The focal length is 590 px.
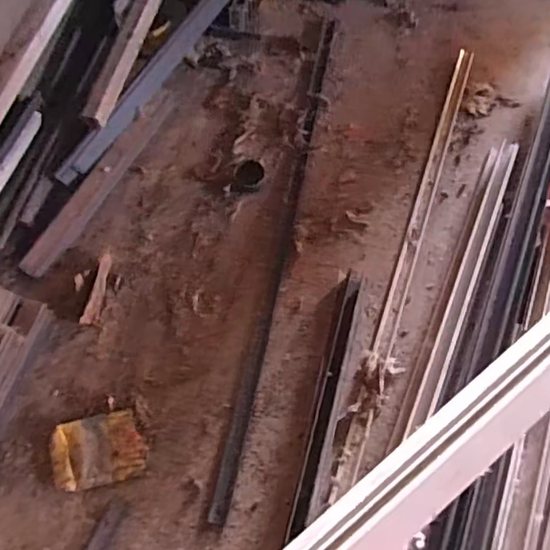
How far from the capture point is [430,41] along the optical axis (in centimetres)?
85.8

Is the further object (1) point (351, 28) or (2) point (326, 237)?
(1) point (351, 28)

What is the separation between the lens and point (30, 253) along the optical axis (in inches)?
25.94

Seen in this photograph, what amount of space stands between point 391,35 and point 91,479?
71.3cm

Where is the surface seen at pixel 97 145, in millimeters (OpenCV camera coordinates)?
(-217, -159, 717)

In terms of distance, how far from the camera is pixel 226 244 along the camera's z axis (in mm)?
702

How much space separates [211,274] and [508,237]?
346 mm

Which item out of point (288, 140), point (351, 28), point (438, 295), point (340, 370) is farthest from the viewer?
point (351, 28)

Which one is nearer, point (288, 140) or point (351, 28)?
point (288, 140)

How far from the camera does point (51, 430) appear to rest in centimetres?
61.3

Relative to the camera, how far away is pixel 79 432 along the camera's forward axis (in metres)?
0.600

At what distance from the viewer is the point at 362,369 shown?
0.632 m

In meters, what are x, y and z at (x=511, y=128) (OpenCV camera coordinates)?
(0.318, -0.198, 0.789)

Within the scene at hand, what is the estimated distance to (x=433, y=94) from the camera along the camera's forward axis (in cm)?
80.7

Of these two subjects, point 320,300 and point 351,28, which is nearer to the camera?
point 320,300

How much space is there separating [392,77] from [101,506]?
654mm

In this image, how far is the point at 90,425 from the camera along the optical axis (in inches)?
23.85

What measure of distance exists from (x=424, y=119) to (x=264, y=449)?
1.574ft

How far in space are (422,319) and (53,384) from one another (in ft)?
1.352

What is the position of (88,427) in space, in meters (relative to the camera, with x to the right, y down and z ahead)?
(-0.193, 0.157, 0.604)

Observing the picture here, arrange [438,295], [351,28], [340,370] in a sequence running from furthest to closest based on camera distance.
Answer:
[351,28] → [438,295] → [340,370]

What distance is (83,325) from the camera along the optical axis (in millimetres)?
650

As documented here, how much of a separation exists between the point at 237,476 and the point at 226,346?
0.448 feet
